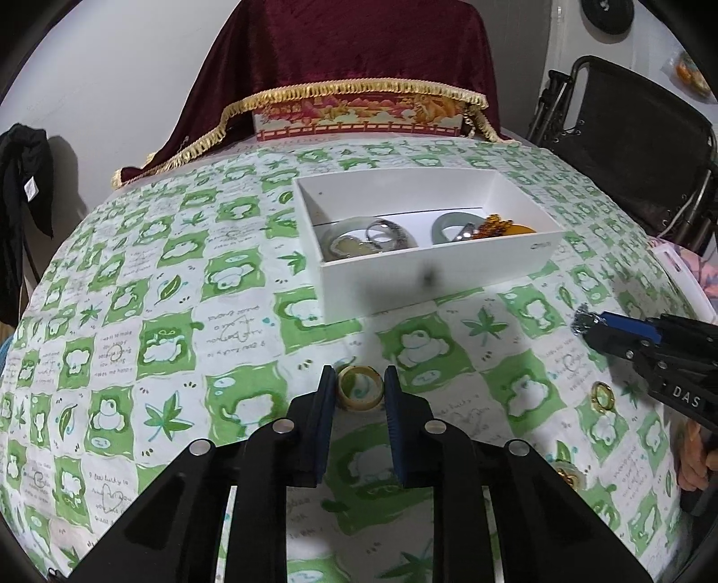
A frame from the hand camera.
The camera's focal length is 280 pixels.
* **the spot at <169, 211> vs the spot at <308, 296> nearer:** The spot at <308, 296>
* **the spot at <196, 161> camera range:** 0.353 meters
* **3D dist the spot at <507, 176> to the spot at <151, 210>:** 0.467 meters
